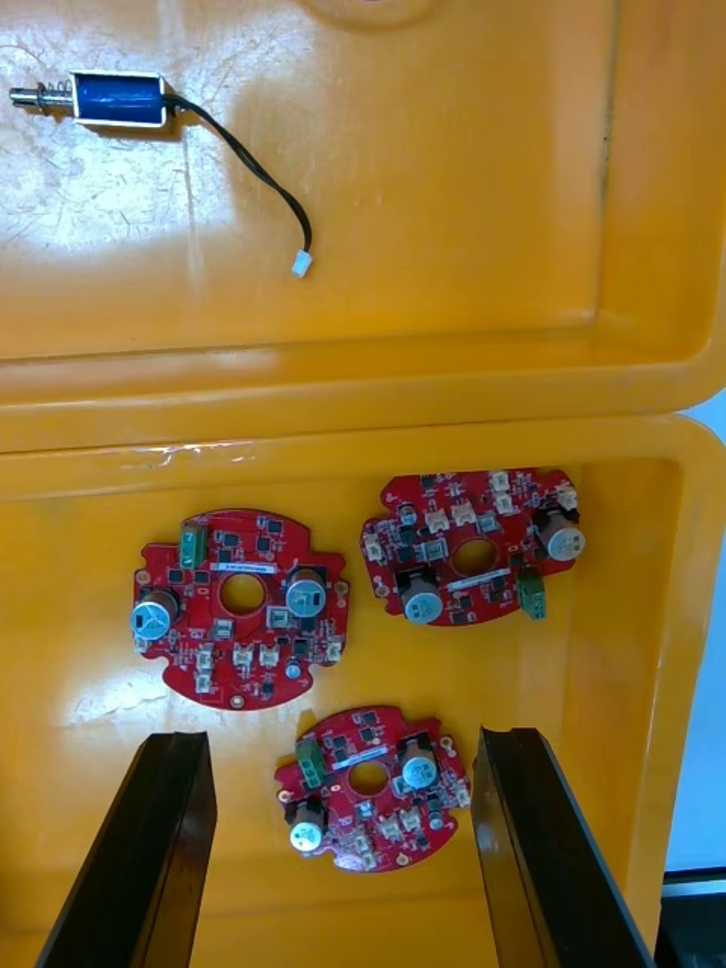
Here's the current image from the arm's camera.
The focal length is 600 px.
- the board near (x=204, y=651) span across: 8.8 cm
